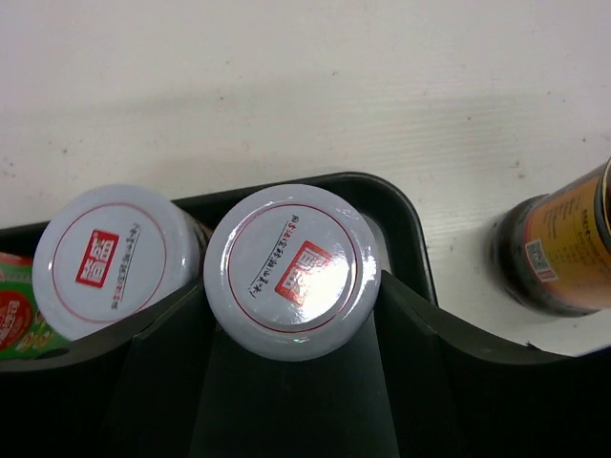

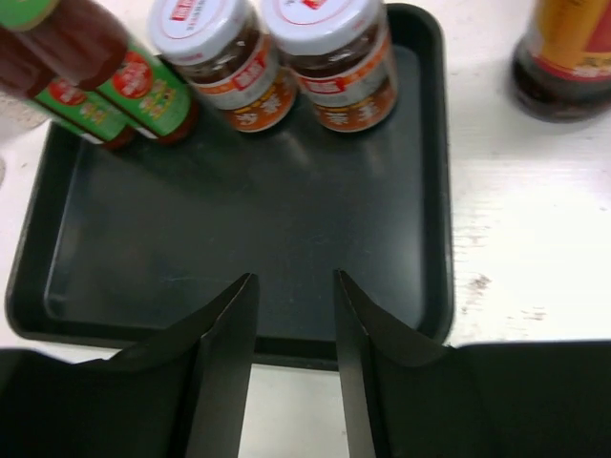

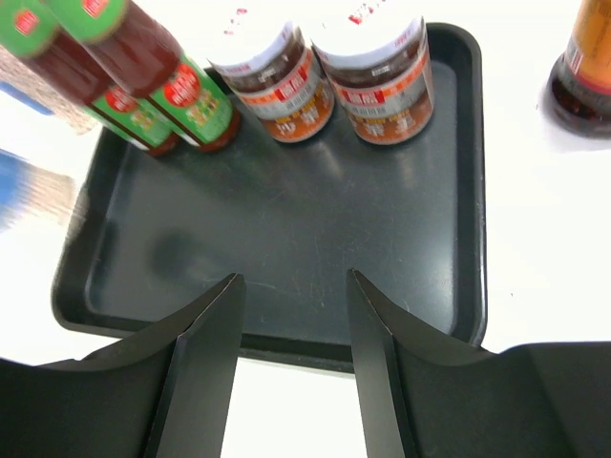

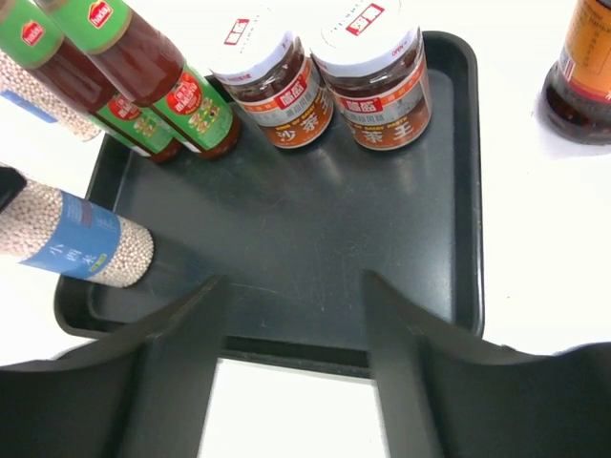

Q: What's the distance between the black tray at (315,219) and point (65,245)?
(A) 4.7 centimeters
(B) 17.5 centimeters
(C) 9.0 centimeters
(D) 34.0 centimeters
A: B
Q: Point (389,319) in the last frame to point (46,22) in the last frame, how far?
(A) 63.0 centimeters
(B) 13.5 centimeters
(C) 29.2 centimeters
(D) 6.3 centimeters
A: C
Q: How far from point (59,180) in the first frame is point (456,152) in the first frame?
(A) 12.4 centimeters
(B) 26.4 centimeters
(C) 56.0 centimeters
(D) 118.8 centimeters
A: B
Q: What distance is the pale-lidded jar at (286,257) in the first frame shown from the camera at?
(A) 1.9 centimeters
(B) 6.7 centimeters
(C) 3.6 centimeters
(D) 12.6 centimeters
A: D
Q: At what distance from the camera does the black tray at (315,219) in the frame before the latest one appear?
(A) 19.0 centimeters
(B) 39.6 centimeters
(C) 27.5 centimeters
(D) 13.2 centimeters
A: C
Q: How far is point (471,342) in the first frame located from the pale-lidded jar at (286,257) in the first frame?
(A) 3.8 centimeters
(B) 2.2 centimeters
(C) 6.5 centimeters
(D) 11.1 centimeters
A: C
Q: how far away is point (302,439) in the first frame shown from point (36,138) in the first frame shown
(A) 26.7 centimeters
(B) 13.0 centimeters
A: A
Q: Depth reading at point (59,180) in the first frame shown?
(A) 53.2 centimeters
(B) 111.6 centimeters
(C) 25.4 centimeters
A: C
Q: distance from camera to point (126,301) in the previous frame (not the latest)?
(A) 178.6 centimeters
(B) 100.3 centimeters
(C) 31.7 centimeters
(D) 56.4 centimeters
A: C
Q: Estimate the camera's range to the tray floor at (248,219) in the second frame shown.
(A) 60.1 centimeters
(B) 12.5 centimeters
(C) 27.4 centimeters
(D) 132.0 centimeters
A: C
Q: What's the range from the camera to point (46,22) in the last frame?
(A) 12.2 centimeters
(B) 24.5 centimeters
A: B
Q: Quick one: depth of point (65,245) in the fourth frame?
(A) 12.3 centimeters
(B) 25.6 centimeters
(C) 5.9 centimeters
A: B
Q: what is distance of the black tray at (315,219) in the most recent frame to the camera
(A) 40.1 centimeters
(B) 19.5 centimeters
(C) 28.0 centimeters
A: C
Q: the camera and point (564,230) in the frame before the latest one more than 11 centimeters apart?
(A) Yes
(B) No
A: A
